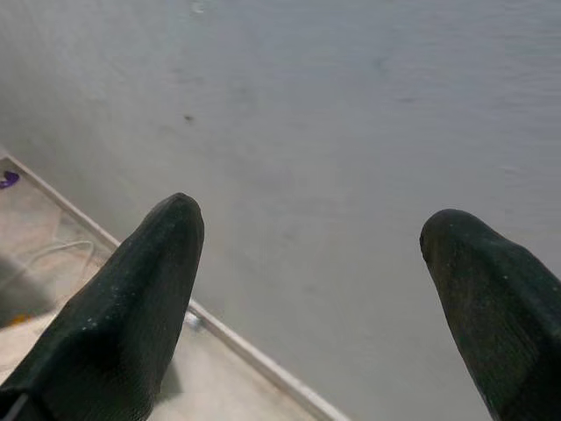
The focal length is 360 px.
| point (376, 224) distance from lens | 34 cm |
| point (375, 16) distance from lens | 23 cm |
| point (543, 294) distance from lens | 6 cm |
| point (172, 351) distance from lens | 8 cm |
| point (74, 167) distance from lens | 90 cm |
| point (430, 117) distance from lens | 25 cm |
